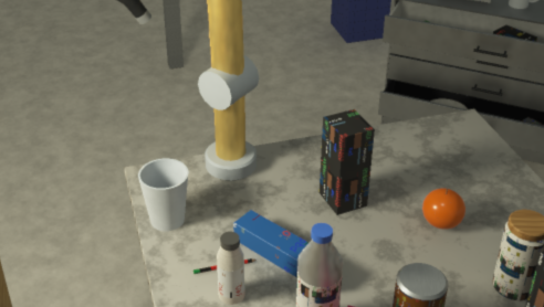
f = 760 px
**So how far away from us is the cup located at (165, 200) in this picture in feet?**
4.3 ft

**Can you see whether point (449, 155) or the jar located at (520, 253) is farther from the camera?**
point (449, 155)

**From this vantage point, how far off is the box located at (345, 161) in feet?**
4.4 ft

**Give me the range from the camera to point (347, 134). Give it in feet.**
4.3 ft

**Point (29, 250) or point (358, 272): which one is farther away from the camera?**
point (29, 250)

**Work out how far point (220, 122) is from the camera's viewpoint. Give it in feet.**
4.7 ft

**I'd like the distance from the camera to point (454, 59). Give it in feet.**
9.4 ft

